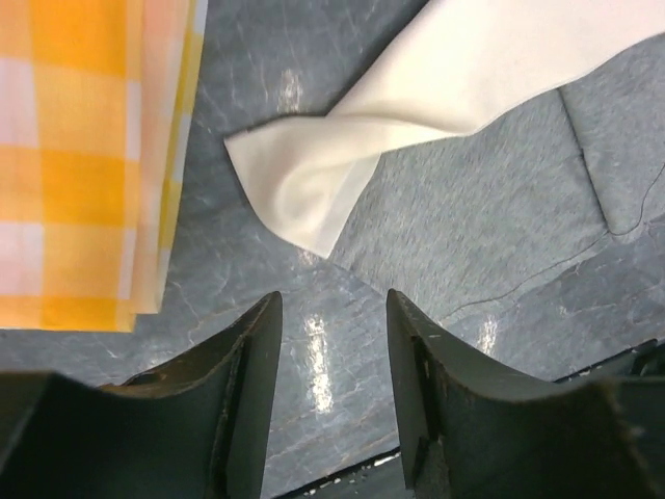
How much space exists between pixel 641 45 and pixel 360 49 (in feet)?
0.56

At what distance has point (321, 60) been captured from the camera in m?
0.16

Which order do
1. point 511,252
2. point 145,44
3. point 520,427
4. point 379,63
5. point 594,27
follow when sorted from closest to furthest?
point 520,427, point 145,44, point 379,63, point 594,27, point 511,252

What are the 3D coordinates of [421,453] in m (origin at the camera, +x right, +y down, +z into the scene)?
(0.018, 0.043, 0.086)

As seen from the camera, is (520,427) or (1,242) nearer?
(520,427)

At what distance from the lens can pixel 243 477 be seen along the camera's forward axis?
0.291ft

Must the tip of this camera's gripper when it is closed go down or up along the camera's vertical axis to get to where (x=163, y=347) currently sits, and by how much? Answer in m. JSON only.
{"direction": "down", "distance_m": 0.026}

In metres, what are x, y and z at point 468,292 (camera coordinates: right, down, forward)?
(0.081, 0.026, 0.255)

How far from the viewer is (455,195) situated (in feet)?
0.71

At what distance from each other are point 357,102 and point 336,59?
0.061 feet

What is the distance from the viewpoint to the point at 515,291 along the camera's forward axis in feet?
0.90

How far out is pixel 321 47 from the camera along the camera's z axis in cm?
15.8

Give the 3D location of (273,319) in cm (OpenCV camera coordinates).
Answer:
(-2.1, 2.2, 13.0)

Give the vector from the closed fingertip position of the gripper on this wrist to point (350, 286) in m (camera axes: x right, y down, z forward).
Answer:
(0.008, 0.000, 0.067)

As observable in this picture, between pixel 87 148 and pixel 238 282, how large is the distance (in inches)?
3.21

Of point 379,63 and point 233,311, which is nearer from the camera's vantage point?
point 379,63

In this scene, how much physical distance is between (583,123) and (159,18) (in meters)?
0.22

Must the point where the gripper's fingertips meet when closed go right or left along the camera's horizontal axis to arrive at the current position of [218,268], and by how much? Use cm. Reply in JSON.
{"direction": "left", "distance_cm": 5.2}

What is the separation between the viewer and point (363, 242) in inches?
8.14

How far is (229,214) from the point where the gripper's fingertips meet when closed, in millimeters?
61

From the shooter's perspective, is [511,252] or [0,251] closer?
[0,251]

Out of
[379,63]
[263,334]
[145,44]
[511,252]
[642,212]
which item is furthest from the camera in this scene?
[642,212]

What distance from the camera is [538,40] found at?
0.602ft

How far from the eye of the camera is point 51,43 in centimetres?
12.2

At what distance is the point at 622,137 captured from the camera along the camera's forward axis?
0.816 ft

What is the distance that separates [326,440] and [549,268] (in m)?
0.19

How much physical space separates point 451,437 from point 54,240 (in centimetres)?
14.7
